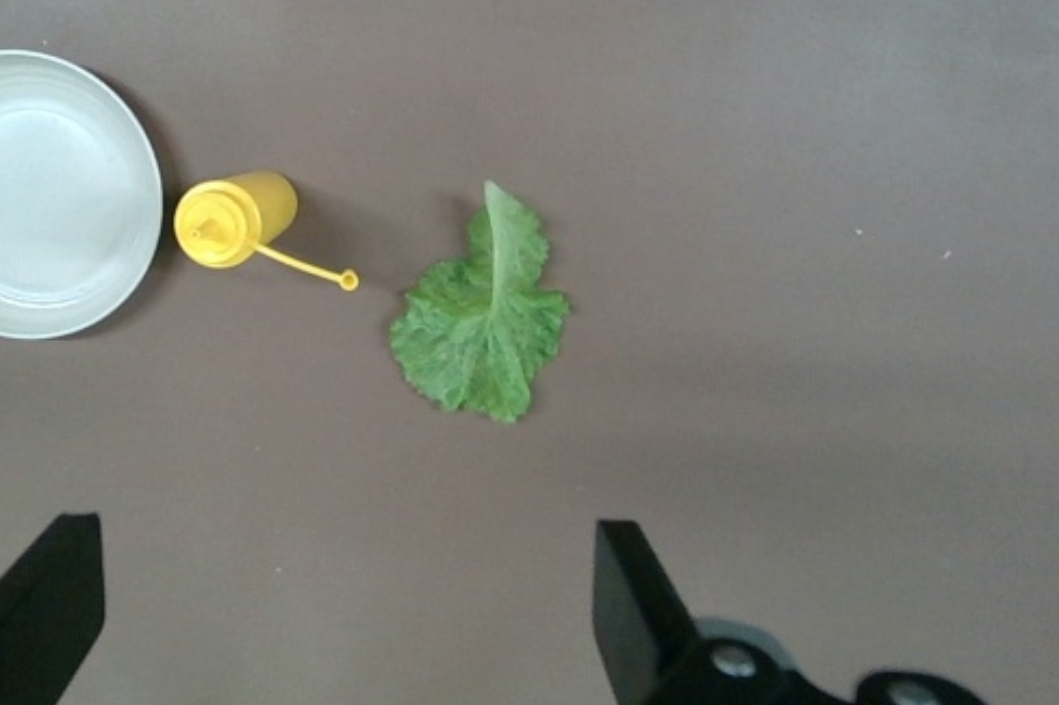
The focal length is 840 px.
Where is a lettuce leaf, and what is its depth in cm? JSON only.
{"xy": [476, 332], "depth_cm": 58.0}
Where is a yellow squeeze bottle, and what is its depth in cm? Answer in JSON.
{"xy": [228, 220], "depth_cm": 44.3}
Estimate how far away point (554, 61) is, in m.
0.57
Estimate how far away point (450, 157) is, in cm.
58.5
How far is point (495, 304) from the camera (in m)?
0.57
